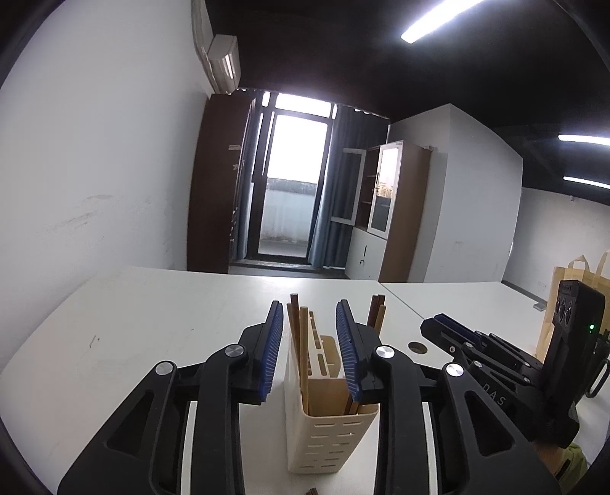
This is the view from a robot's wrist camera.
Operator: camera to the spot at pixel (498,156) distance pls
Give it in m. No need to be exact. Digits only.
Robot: 2.0
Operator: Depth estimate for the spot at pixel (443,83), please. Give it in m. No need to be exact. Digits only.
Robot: 1.8
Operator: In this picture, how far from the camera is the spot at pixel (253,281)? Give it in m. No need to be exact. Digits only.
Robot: 0.8
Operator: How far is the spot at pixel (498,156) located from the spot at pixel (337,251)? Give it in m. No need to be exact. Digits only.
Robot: 2.6
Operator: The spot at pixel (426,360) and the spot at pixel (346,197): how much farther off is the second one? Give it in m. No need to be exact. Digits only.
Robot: 2.6
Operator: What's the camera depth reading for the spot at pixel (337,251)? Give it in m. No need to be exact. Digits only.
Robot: 3.2
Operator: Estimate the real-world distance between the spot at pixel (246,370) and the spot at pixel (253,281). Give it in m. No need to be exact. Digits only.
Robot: 0.8
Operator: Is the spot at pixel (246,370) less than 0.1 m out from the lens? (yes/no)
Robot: yes
